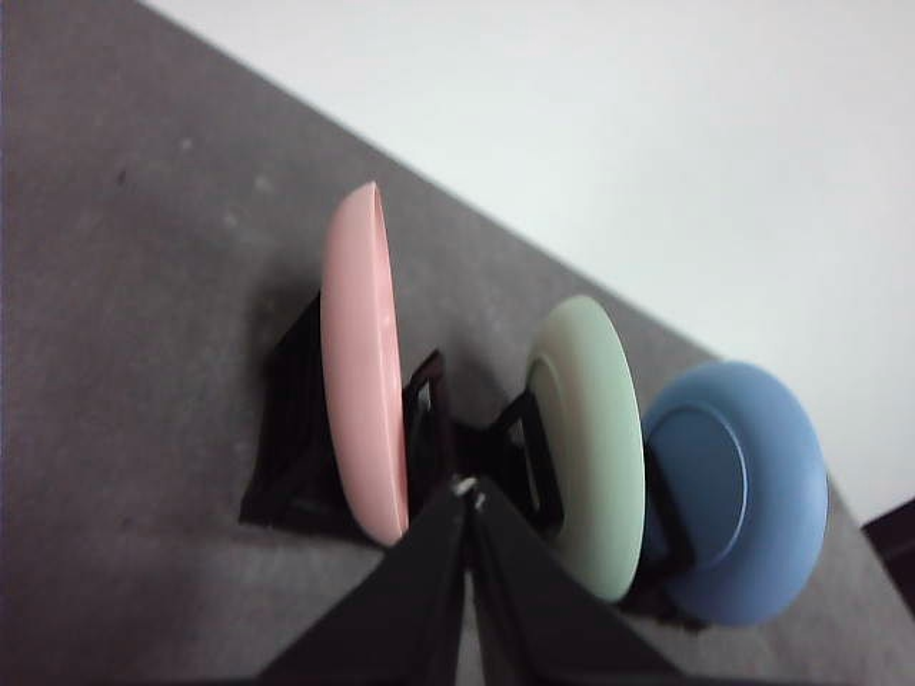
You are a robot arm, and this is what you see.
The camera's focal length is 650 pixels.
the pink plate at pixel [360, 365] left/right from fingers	45 millimetres left
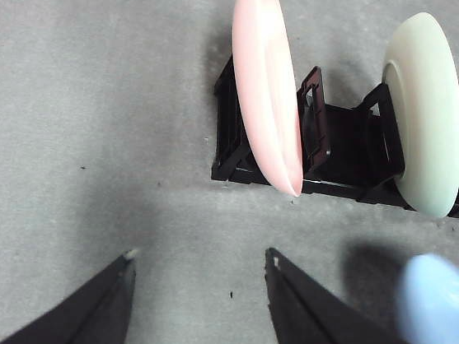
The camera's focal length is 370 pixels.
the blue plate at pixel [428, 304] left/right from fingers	202 millimetres right
